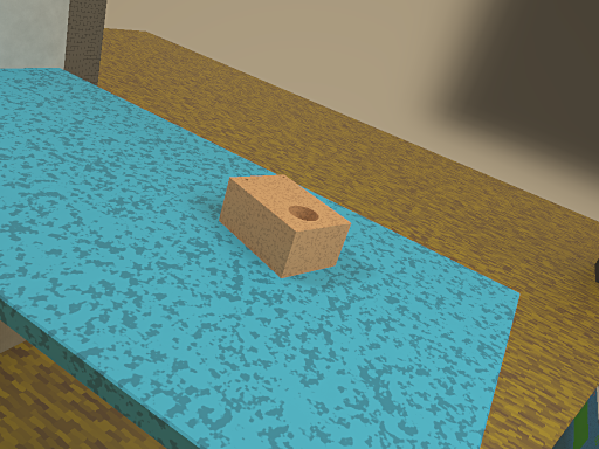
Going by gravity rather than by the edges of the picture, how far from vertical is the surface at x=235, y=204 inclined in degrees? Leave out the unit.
0
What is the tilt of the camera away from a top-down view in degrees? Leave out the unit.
65
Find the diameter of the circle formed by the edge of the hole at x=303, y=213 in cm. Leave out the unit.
4.3
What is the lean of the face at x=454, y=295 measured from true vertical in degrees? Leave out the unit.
90
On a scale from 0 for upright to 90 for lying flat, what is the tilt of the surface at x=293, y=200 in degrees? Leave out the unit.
88
